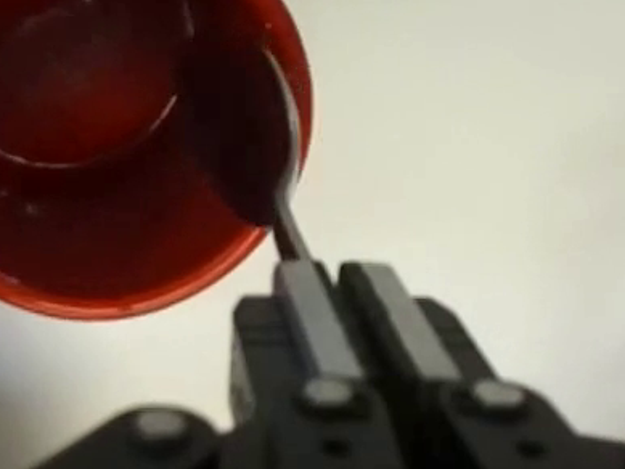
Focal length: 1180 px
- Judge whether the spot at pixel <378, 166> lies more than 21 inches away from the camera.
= No.
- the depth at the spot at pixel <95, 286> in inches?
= 10.4
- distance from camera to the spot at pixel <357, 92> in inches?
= 14.0
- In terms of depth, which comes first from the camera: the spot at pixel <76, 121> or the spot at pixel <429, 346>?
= spot at pixel <429, 346>
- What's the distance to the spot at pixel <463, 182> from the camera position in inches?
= 14.9
